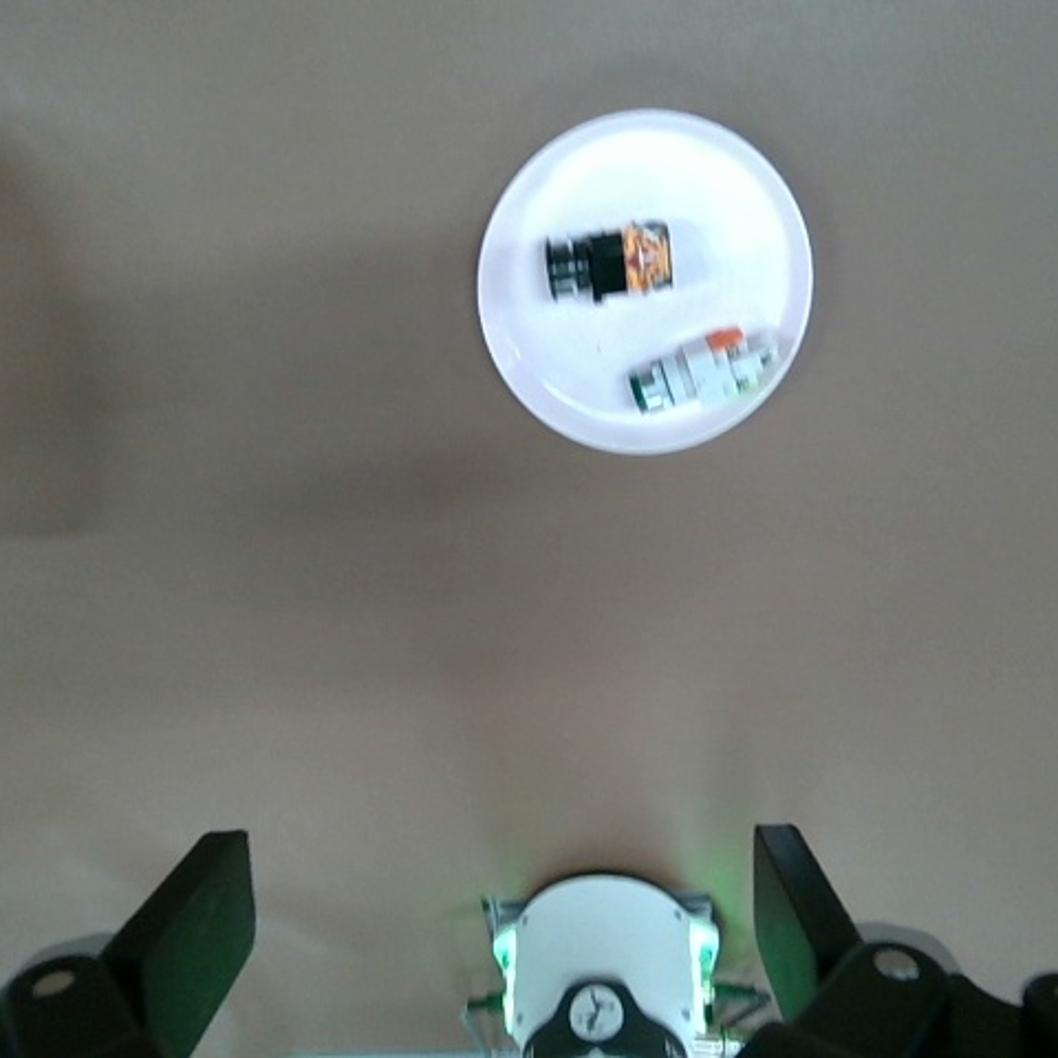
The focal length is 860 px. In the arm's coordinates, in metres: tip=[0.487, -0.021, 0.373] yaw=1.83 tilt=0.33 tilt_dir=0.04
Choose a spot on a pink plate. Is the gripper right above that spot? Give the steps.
Pink plate: at (532, 364)
Where the gripper would land: (580, 363)
Error right in the picture ≈ -0.028 m
Error up in the picture ≈ -0.001 m
Picture right, in the arm's axes = (cos(yaw), sin(yaw)) = (cos(1.83), sin(1.83)) = (-0.256, 0.967)
Picture up, in the arm's axes = (-sin(yaw), cos(yaw)) = (-0.967, -0.256)
Move = error right × picture right + error up × picture up = -0.028 × (-0.256, 0.967) + (-0.001) × (-0.967, -0.256) = (0.008, -0.027) m
Target = tip + move = (0.487, -0.021) + (0.008, -0.027) = (0.495, -0.048) m
Length of the move = √(0.008² + (-0.027)²) = 0.028 m
Lined up (within 0.02 m)? 0.028 ≥ 0.02, so no
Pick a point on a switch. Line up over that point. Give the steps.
Switch: at (611, 261)
Where the gripper would land: (580, 363)
Error right in the picture ≈ 0.017 m
Error up in the picture ≈ 0.062 m
Picture right, in the arm's axes = (cos(yaw), sin(yaw)) = (cos(1.83), sin(1.83)) = (-0.256, 0.967)
Picture up, in the arm's axes = (-sin(yaw), cos(yaw)) = (-0.967, -0.256)
Move = error right × picture right + error up × picture up = 0.017 × (-0.256, 0.967) + 0.062 × (-0.967, -0.256) = (-0.064, 0.001) m
Target = tip + move = (0.487, -0.021) + (-0.064, 0.001) = (0.423, -0.020) m
Length of the move = √((-0.064)² + 0.001²) = 0.064 m
Lined up before the move (within 0.02 m)? 0.064 ≥ 0.02, so no
